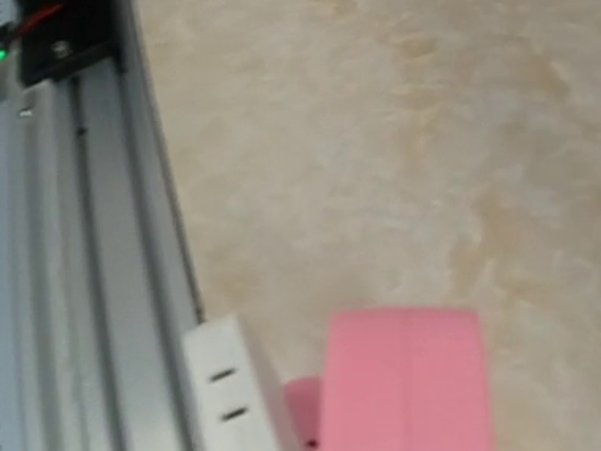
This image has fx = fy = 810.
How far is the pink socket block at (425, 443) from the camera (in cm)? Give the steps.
Actual size ~ 1.6 cm
Edges: (321, 443), (490, 443)
Apparent size = 490 - 321 = 169 px
Depth = focal length * actual size / apparent size = 810 * 1.6 / 169 = 7.7 cm
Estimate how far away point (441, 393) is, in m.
0.077
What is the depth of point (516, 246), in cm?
31.8
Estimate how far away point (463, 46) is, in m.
0.397
